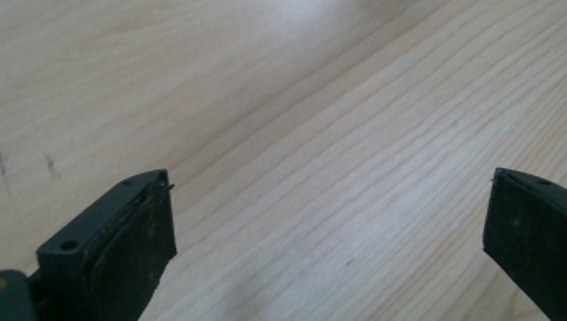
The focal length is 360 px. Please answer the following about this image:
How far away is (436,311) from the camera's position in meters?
0.125

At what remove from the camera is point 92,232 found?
0.066m

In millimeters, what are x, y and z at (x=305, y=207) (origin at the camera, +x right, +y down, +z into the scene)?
(9, 19, 149)

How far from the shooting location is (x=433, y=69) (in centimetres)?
17.7

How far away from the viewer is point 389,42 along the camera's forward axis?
7.42 inches

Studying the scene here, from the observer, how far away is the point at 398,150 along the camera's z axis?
15.7 centimetres

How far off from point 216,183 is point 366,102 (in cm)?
7.9

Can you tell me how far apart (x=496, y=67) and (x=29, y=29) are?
0.267 metres

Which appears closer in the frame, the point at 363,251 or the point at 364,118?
the point at 363,251

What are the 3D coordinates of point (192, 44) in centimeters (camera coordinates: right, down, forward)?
(-5.1, -6.5, 20.2)

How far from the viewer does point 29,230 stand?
0.157 metres

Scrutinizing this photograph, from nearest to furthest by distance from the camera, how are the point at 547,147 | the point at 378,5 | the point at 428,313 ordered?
the point at 428,313, the point at 547,147, the point at 378,5

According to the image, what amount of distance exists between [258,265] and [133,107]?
0.105 m

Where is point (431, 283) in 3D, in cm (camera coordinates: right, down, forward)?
(5.4, 4.5, 13.0)

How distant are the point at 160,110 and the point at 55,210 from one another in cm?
6.5

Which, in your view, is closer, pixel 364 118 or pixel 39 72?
pixel 364 118

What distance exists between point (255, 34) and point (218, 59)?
0.026 metres

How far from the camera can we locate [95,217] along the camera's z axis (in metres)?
0.071

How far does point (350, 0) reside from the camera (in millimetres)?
207

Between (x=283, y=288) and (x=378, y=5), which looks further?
(x=378, y=5)

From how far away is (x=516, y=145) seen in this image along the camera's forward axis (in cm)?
15.3

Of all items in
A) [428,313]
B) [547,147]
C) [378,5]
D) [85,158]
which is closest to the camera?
[428,313]

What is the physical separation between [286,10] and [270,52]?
33mm
